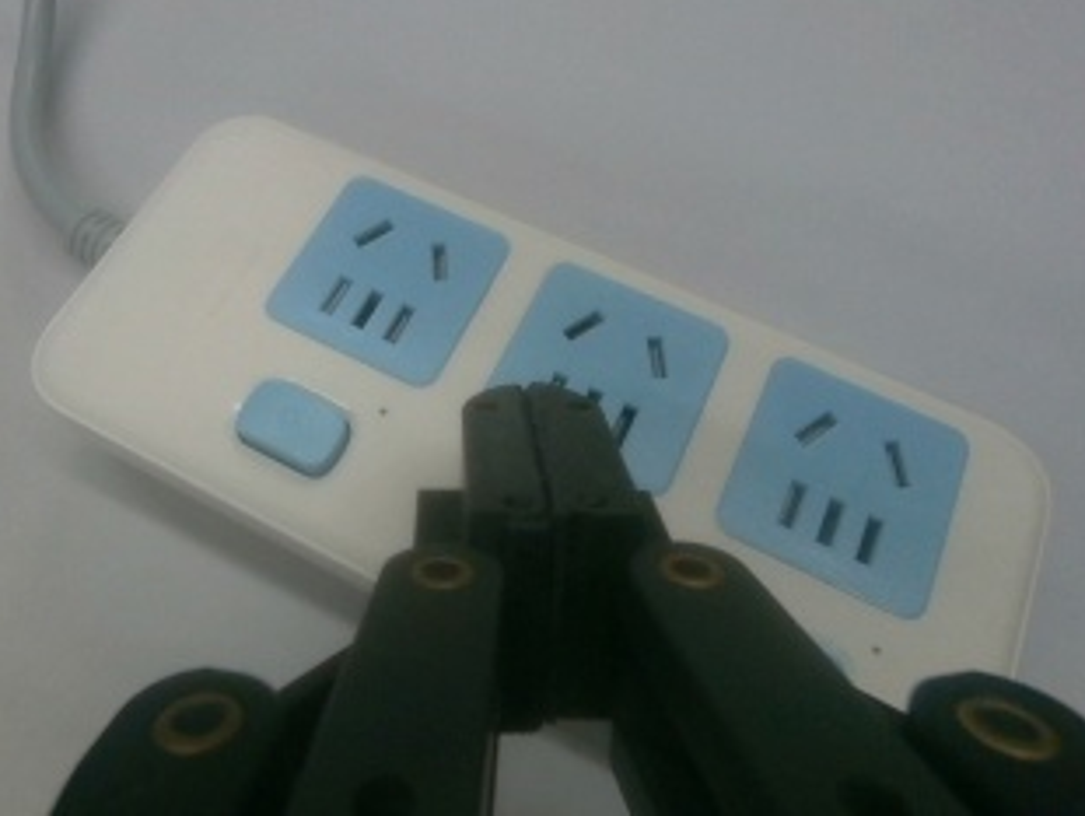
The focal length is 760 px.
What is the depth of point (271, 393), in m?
0.127
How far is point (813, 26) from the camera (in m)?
0.197
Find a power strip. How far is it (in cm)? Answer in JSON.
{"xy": [313, 299], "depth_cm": 13.4}
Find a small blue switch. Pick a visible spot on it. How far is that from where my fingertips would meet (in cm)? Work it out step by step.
Where the fingertips would meet: pixel (517, 439), depth ≈ 11.2 cm
Small blue switch: pixel (292, 422), depth ≈ 12.5 cm
Ahead = object depth - fingertip depth = 12.5 - 11.2 = 1.3 cm
Right of the fingertips ≈ -3.6 cm
Down from the fingertips ≈ -0.2 cm
Straight-line distance = sqrt(ahead^2 + right^2 + down^2) = sqrt(1.3^2 + (-3.6)^2 + (-0.2)^2) = 3.8 cm
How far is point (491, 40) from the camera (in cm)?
19.4
